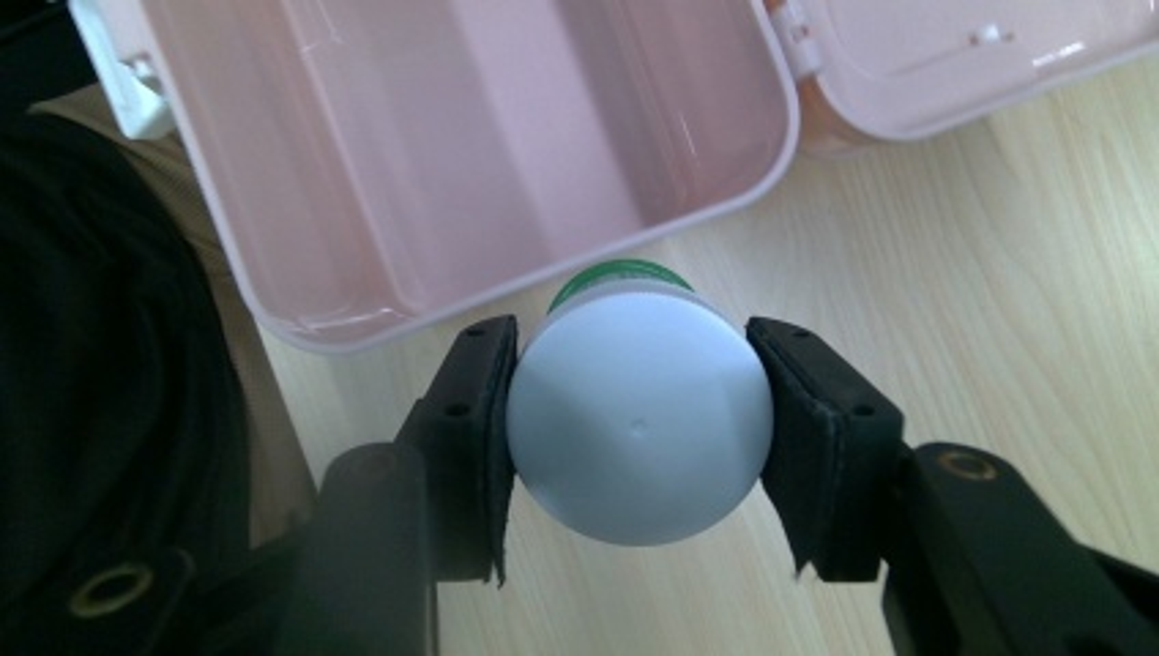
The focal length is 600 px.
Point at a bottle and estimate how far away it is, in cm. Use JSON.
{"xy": [638, 411], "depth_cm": 8.5}
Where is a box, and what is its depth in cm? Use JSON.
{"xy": [449, 151], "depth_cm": 28.3}
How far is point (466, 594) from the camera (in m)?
0.294
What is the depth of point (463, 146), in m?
0.282
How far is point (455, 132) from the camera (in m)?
0.282
